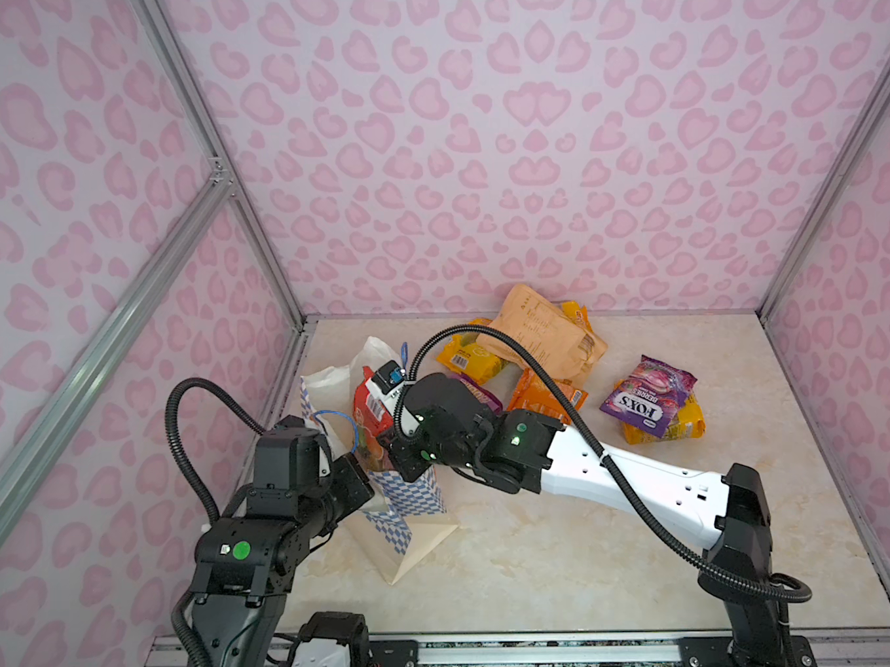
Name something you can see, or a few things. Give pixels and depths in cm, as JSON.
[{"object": "aluminium frame strut", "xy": [190, 227], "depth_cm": 81.8}, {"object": "yellow orange snack behind pouch", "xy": [572, 306], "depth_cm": 119.8}]
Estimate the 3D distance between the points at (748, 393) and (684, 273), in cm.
31.7
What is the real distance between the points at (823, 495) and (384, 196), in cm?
105.0
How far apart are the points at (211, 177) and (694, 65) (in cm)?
89.1
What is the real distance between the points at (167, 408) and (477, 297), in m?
0.80
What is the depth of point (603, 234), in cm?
109.5
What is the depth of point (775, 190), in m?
1.02
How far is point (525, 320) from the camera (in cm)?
107.2
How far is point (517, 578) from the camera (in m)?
0.83
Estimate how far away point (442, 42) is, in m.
0.81
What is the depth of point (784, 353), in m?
1.21
